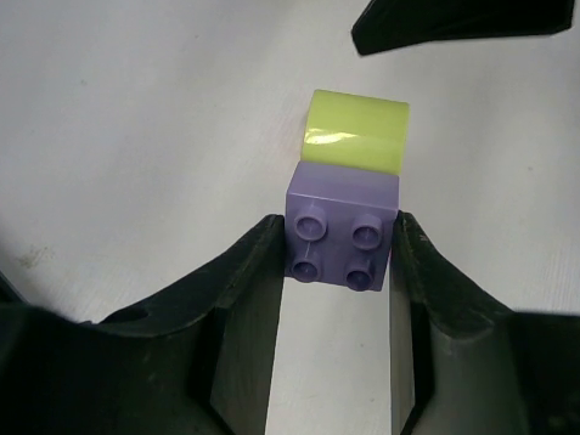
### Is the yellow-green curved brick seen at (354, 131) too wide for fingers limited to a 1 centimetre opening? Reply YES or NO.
YES

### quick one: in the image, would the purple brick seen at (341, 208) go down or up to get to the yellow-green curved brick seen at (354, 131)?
up

